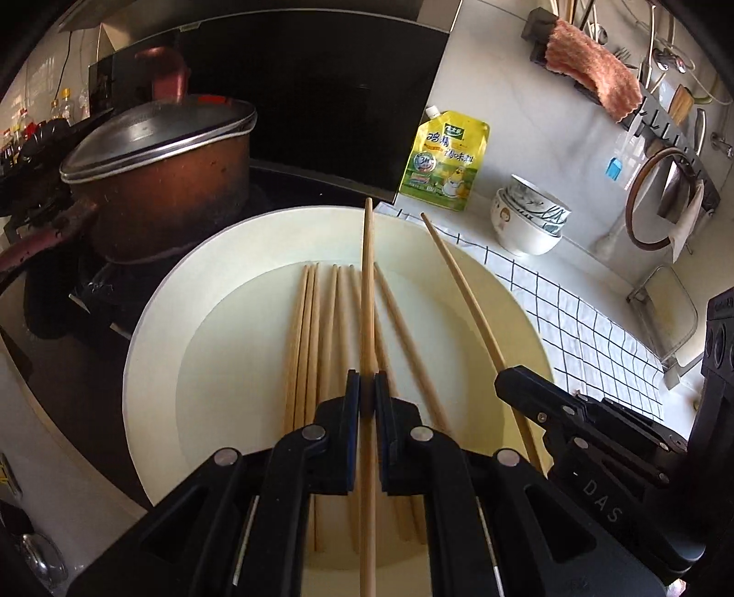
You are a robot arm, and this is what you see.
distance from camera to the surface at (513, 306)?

8.6 inches.

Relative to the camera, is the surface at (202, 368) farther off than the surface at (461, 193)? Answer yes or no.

No.

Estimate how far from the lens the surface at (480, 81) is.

12.7 inches.

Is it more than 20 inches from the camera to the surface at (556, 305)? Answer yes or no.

No.

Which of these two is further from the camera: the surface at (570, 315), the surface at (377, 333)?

The surface at (570, 315).

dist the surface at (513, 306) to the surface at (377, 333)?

4.7 inches.

